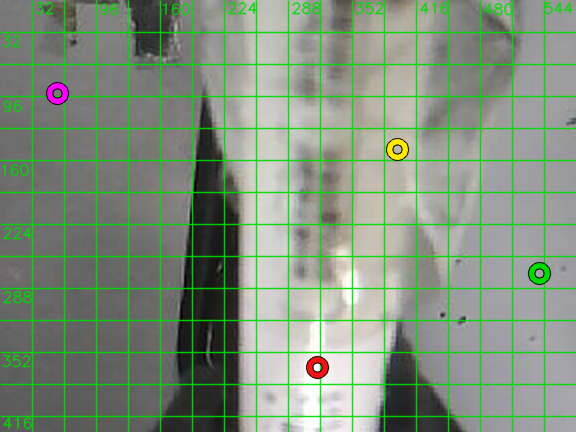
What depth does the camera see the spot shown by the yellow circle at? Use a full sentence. The camera depth at the spot shown by the yellow circle is 3.2 inches.
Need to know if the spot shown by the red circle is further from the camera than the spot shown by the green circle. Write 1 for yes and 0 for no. 0
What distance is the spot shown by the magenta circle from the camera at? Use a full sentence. Relative to the camera, the spot shown by the magenta circle sits at a depth of 38.3 inches.
